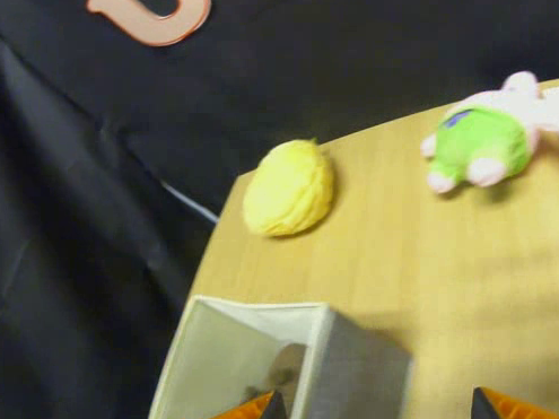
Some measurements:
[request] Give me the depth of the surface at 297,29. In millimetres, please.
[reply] roughly 672 mm
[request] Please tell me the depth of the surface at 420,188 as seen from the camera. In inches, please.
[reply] roughly 20.6 in
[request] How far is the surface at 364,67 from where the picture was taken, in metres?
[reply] roughly 0.703 m
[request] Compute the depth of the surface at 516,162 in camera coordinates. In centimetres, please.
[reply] roughly 36.2 cm
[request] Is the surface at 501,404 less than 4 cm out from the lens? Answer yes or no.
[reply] no
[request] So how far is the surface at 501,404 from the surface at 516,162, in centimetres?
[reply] roughly 36.0 cm
